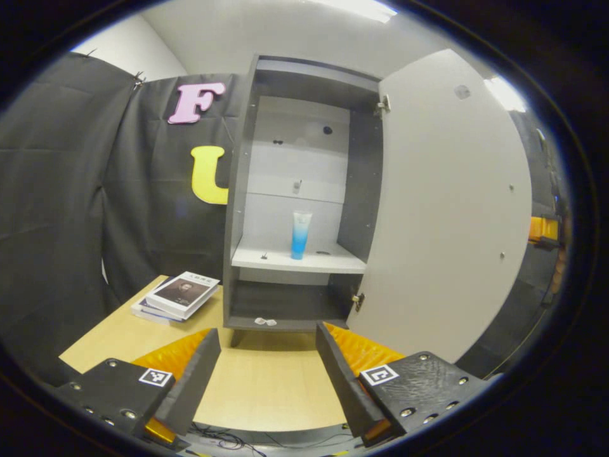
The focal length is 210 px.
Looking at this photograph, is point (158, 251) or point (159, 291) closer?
point (159, 291)

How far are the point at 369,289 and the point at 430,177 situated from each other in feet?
1.159

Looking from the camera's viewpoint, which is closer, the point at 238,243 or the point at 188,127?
the point at 238,243

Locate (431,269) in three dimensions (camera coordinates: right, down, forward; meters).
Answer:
(0.238, 0.082, 0.316)

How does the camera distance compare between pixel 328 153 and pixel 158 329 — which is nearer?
pixel 158 329

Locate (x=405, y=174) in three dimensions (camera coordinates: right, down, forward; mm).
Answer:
(237, -138, 412)

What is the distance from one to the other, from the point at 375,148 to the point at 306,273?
609mm

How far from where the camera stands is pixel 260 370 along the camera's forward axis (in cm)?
45.5

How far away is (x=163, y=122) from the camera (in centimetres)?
76.2

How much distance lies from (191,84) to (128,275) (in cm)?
133.6

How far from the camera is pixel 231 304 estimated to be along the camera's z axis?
534 millimetres

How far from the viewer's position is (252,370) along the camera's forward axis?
1.464ft

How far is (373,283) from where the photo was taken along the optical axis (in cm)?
50.1

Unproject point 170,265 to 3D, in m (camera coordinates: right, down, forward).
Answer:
(-0.708, 0.230, 0.896)

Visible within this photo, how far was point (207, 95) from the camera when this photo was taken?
0.811m

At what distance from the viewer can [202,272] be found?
0.956 m

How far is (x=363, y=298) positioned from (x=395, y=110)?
58.1cm

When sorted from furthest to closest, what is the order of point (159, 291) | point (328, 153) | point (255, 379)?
point (328, 153) → point (159, 291) → point (255, 379)

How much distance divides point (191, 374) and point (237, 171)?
412 millimetres

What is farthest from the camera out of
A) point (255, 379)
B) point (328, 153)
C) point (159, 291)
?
point (328, 153)

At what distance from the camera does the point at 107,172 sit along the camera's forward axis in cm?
66.9

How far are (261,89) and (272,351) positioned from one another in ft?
3.503

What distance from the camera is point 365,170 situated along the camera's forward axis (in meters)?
0.629
